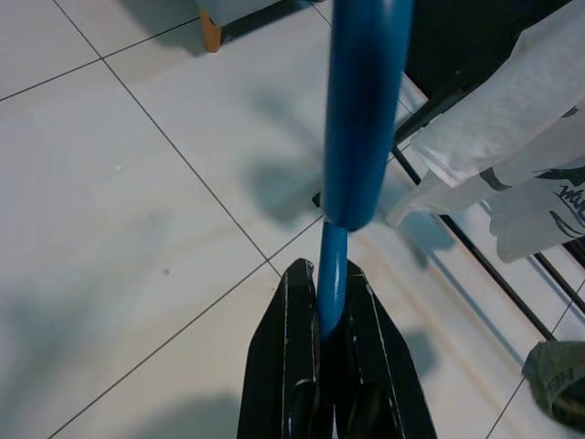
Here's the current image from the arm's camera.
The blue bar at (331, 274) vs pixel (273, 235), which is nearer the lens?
the blue bar at (331, 274)
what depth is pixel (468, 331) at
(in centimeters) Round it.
roughly 82 centimeters
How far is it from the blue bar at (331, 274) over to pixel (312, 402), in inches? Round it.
roughly 1 inch
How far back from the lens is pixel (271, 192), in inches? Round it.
roughly 32 inches
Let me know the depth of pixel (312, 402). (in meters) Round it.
roughly 0.06 meters
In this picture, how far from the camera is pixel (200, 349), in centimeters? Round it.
roughly 67 centimeters
